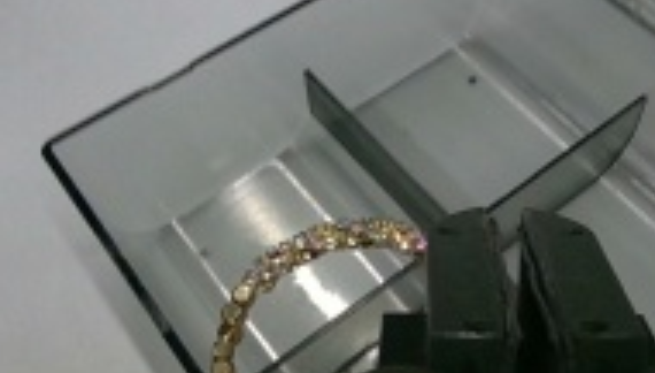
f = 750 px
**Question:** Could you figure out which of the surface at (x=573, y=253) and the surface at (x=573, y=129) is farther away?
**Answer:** the surface at (x=573, y=129)

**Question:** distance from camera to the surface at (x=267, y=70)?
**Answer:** 182 millimeters

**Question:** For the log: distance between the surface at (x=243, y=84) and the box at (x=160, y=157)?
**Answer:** 25 millimeters

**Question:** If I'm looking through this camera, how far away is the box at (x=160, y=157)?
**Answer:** 181 millimeters

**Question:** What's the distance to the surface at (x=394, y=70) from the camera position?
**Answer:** 212 millimeters

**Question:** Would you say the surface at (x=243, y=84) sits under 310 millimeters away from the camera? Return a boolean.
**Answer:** true

